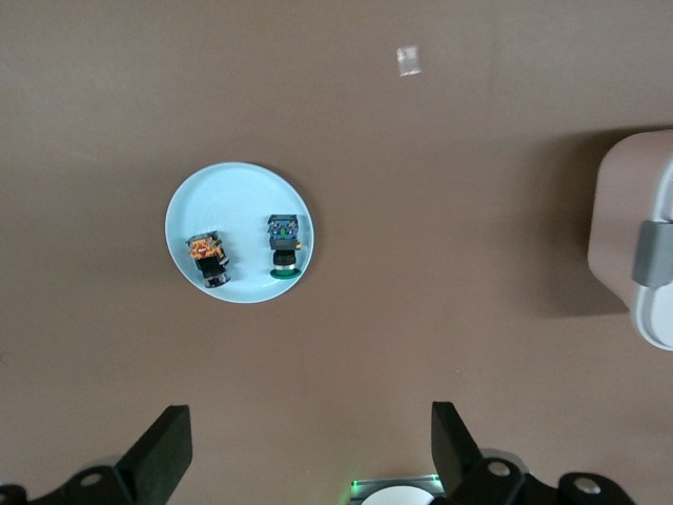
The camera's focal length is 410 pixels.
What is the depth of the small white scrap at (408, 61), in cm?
43.9
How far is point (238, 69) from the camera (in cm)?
45.8
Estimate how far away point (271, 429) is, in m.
0.644
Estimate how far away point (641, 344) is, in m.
0.590
